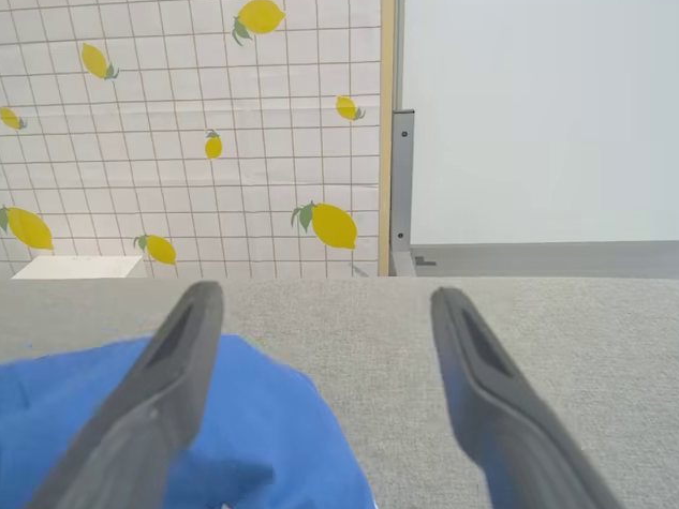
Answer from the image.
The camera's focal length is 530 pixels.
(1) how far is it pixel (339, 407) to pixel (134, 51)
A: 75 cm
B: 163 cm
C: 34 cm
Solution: A
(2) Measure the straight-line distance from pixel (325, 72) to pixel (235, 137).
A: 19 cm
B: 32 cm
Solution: A
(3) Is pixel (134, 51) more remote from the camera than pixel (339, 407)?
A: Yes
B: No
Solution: A
